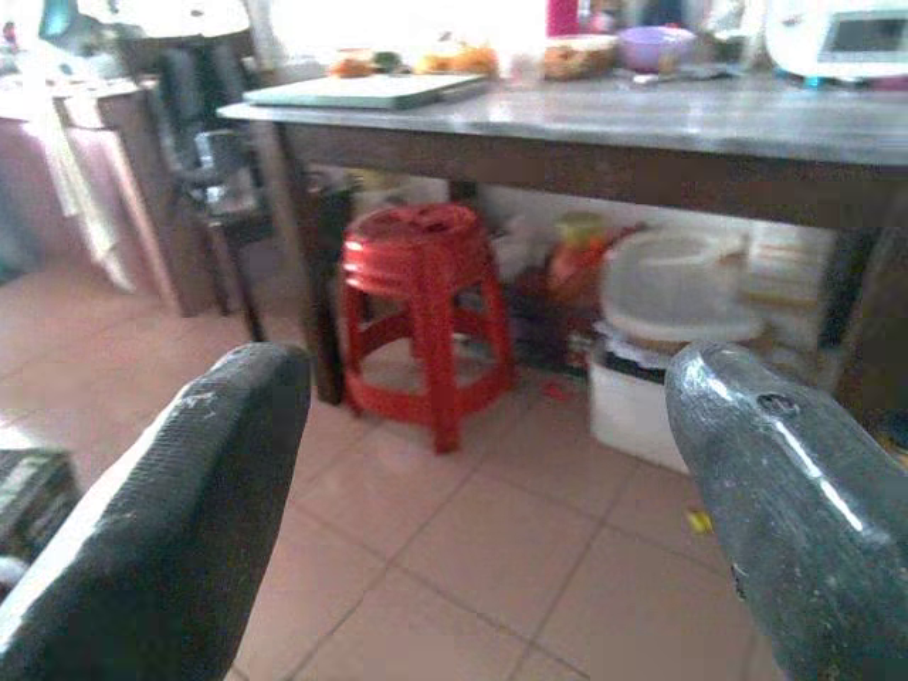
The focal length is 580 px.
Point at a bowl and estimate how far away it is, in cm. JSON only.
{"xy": [650, 48], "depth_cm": 105.8}
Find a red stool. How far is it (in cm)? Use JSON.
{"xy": [417, 256], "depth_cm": 105.7}
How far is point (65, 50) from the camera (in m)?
1.439
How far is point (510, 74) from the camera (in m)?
1.027
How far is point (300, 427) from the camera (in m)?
0.099
